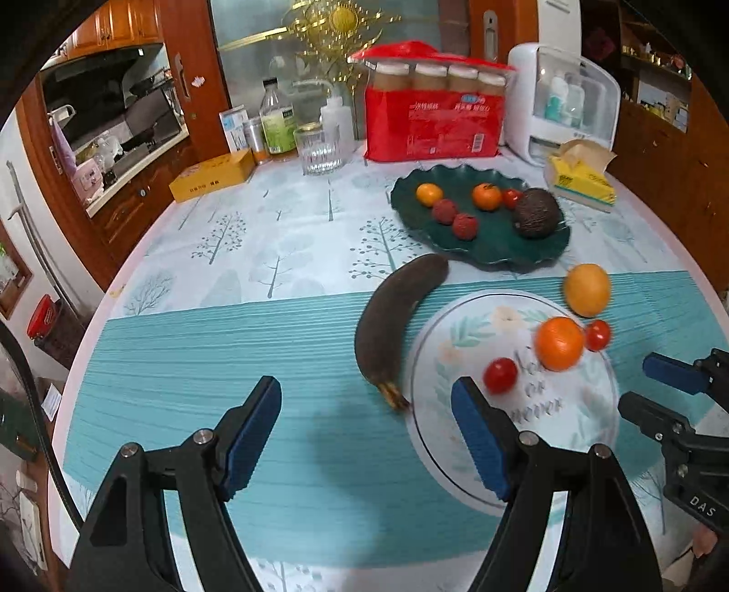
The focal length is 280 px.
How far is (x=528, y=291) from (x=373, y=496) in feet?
0.768

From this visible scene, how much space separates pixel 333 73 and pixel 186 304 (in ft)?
1.961

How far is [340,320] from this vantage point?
0.805 feet

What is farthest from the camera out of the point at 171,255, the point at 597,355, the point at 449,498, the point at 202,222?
the point at 202,222

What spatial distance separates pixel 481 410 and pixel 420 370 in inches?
4.77

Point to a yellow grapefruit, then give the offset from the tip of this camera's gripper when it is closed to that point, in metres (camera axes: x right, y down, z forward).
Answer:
(587, 289), offset (0.207, -0.052, 0.067)

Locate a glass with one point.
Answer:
[319,148]

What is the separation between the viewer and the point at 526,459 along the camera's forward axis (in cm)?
6.3

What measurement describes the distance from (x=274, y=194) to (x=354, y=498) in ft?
1.445

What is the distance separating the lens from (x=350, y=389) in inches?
8.02

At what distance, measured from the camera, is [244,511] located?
0.145 meters

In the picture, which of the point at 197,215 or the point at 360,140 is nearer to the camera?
the point at 197,215

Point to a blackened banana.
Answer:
(392, 328)

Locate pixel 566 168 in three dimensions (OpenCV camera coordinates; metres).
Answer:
(0.355, -0.245, 0.348)

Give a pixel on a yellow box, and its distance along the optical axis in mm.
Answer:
(212,180), 470 mm

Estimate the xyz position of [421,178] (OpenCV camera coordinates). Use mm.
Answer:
(86, -193, 376)

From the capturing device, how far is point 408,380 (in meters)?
0.205

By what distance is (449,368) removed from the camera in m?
0.207

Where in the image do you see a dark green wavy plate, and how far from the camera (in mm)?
(483, 248), 285 mm

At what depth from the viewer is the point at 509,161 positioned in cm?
47.5

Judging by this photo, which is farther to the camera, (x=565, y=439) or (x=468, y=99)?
(x=468, y=99)

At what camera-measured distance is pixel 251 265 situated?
30.7cm
